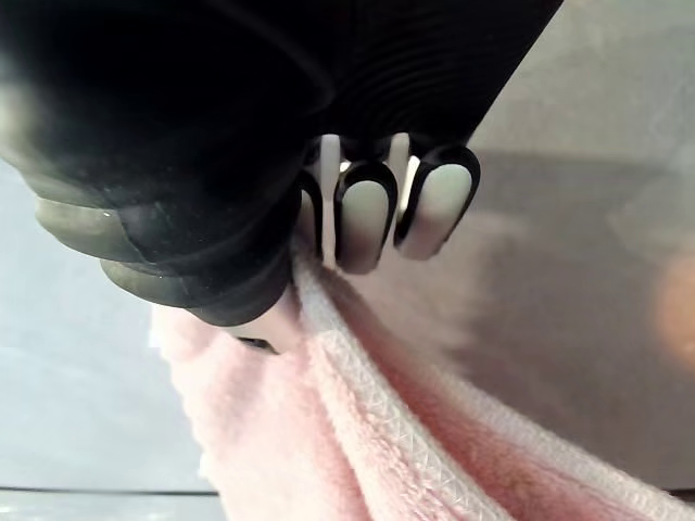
**Question:** Distance of the surface at (250,289) from the lens?
**Answer:** 66 mm

**Question:** Is it the surface at (674,300) or the surface at (199,294) that's farther from the camera?
**Answer:** the surface at (674,300)

**Question:** Depth of the surface at (665,341) from the viewer?
**Answer:** 136 mm

**Question:** What distance separates the surface at (302,186) from the camera?
**Answer:** 73 mm

**Question:** What distance separates the surface at (673,16) from the camera?
**Answer:** 95 mm

**Question:** Distance between the surface at (665,341) and the surface at (199,294) please
**Answer:** 183 mm

**Question:** What is the distance between the camera and the surface at (162,289)?
**Answer:** 61 mm

**Question:** Quick check: how far is the surface at (673,16) from the surface at (302,186)?
**Answer:** 130 mm

